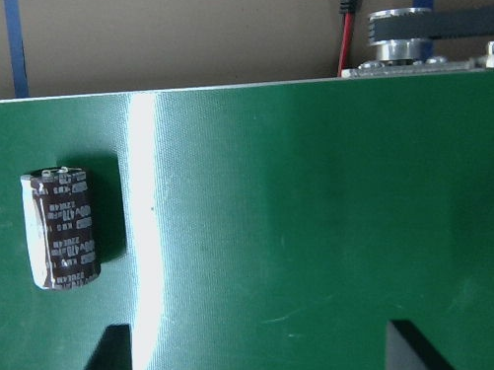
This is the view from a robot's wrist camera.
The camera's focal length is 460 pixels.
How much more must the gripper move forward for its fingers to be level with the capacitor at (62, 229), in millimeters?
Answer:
54 mm
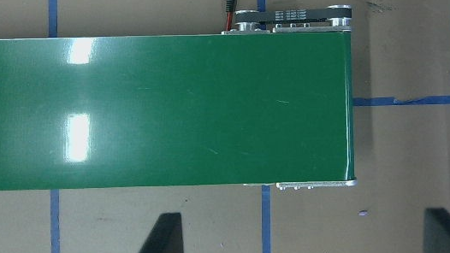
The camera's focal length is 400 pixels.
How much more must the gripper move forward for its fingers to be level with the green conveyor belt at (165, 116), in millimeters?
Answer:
238 mm
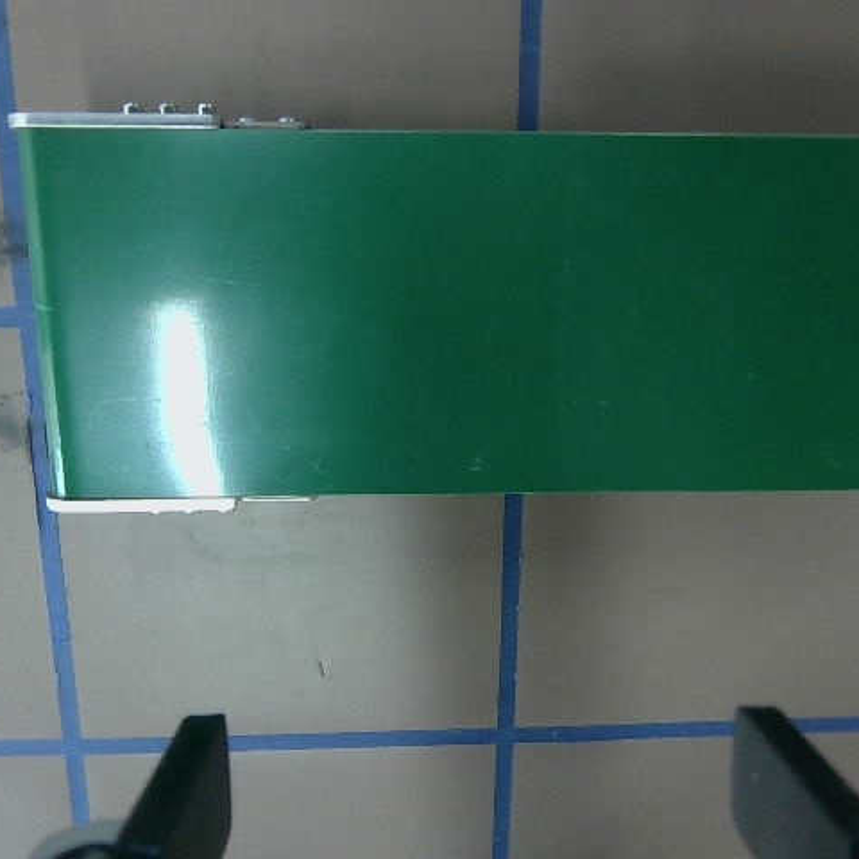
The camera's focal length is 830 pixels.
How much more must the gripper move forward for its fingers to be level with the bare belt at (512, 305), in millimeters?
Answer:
194 mm
